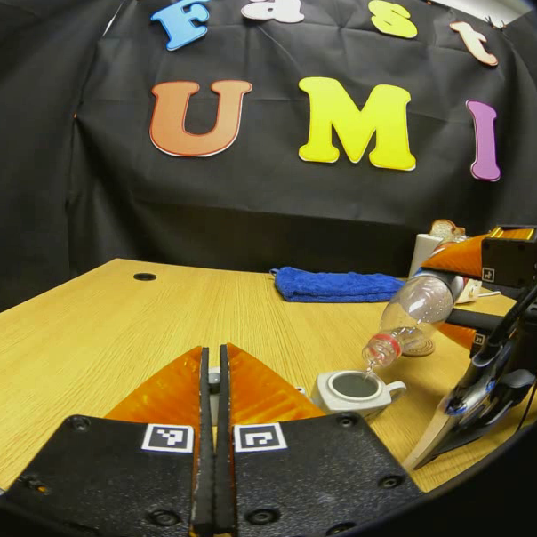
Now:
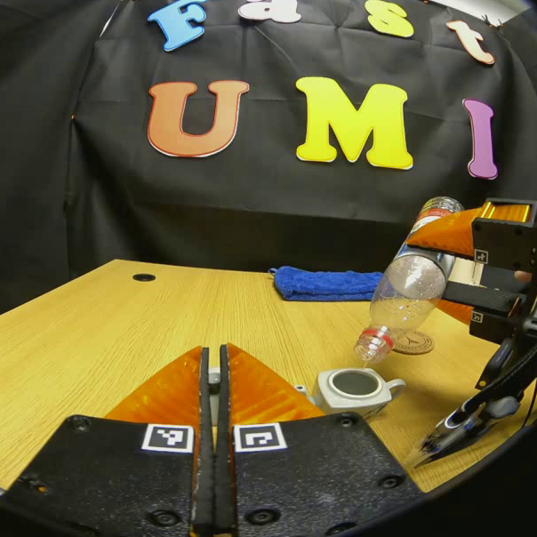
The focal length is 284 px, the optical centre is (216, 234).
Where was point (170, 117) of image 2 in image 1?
[172, 117]
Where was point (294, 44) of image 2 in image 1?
[297, 44]
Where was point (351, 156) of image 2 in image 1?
[354, 157]
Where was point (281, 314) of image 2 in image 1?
[282, 314]
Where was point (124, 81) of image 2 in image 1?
[126, 80]
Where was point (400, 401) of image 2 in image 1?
[400, 403]
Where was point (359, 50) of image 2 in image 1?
[362, 50]
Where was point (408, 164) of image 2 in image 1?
[411, 165]
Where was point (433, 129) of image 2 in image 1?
[436, 130]
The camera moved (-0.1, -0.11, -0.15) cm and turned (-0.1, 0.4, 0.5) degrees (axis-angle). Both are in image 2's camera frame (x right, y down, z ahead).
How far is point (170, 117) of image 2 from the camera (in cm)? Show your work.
Same point in image 1: (172, 117)
Lens distortion: too large to triangulate
Depth by eye ≈ 78.2 cm
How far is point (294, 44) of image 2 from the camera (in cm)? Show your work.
Same point in image 1: (297, 44)
Lens distortion: too large to triangulate
Depth by eye ≈ 68.9 cm
